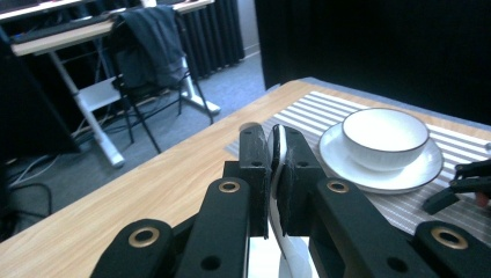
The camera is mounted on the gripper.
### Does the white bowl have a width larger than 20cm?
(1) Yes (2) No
(2)

